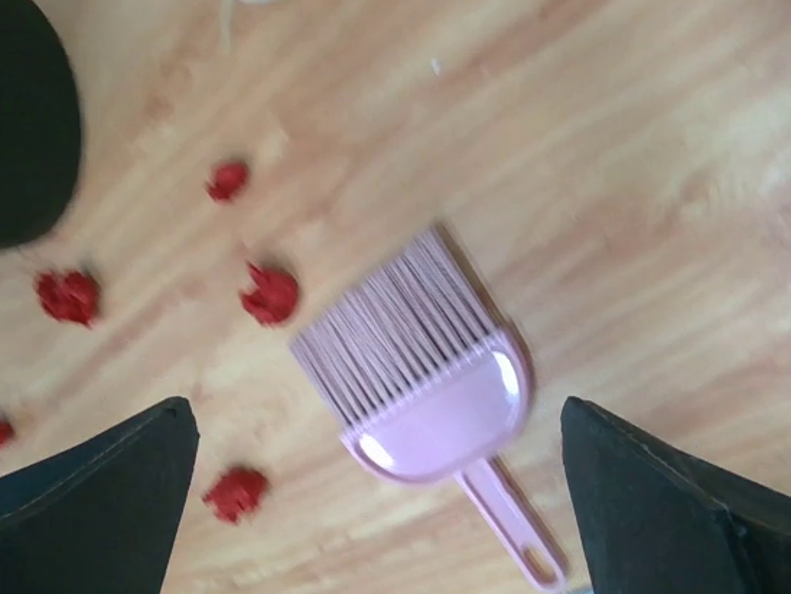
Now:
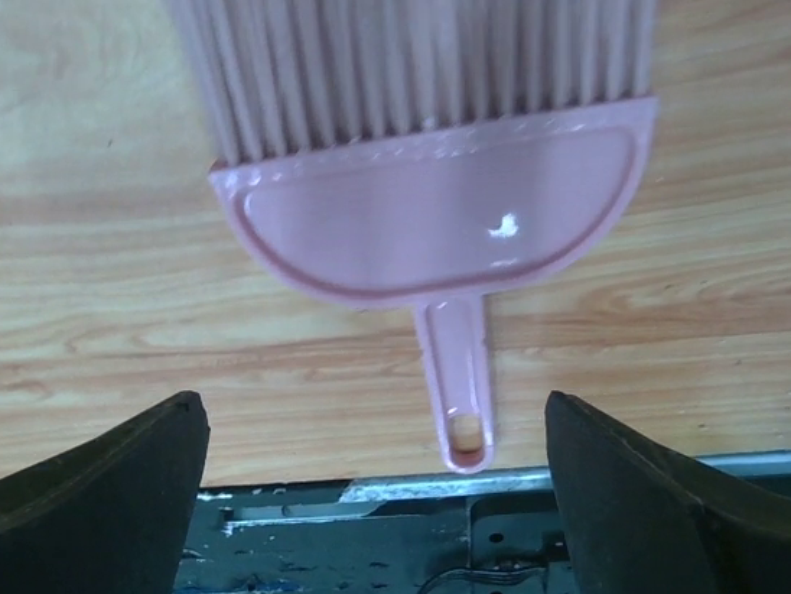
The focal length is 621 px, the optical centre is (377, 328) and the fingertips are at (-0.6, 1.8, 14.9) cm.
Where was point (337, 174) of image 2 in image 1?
[385, 417]
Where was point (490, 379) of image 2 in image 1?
[529, 516]
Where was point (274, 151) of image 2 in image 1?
[358, 414]
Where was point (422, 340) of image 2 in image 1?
[472, 496]
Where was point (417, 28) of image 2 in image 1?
[384, 341]
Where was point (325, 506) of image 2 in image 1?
out of view
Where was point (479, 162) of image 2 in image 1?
[447, 391]
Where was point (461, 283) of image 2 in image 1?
[475, 455]
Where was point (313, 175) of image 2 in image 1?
[376, 421]
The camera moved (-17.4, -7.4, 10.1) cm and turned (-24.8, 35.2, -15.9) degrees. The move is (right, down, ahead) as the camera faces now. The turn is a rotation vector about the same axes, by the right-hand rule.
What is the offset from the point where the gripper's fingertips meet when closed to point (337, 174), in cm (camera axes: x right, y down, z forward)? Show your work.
In image 1: (385, 417)
Lens distortion: small
Without the rotation = (385, 417) rotated by (24.8, -35.2, 15.9) degrees = (-49, 57)
Shift in x = -49 - 337 = -386 px
Pixels from centre = -49 - 377 = -426 px
Depth = (focal length * move right - pixels from centre * move ahead) / shift = (621 * (-17.4) - (-426) * 10.1) / (-386) = (-10805.4 - (-4302.6)) / (-386) = -6502.8 / (-386) = 16.8 cm
Right of the camera = (x - centre x) * depth / focal length = (337 - 377) * 16.8 / 621 = -1.1 cm
Down from the camera = (y - centre y) * depth / focal length = (174 - 328) * 16.8 / 621 = -4.2 cm
From the fingertips = (right, down, depth) - fingertips = (-1.1, -4.2, 16.8) - (-0.6, 1.8, 14.9) = (-0.5, -6.0, 1.9) cm
Between the fingers? no
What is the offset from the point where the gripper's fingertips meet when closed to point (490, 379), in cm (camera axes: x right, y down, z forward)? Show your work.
In image 1: (529, 516)
Lens distortion: small
Without the rotation = (529, 516) rotated by (24.8, -35.2, 15.9) degrees = (112, 217)
Shift in x = 112 - 490 = -378 px
Pixels from centre = 112 - 377 = -265 px
Depth = (focal length * move right - pixels from centre * move ahead) / shift = (621 * (-17.4) - (-265) * 10.1) / (-378) = (-10805.4 - (-2676.5)) / (-378) = -8128.9 / (-378) = 21.5 cm
Right of the camera = (x - centre x) * depth / focal length = (490 - 377) * 21.5 / 621 = 3.9 cm
Down from the camera = (y - centre y) * depth / focal length = (379 - 328) * 21.5 / 621 = 1.8 cm
From the fingertips = (right, down, depth) - fingertips = (3.9, 1.8, 21.5) - (-0.6, 1.8, 14.9) = (4.5, 0.0, 6.6) cm
Between the fingers? no
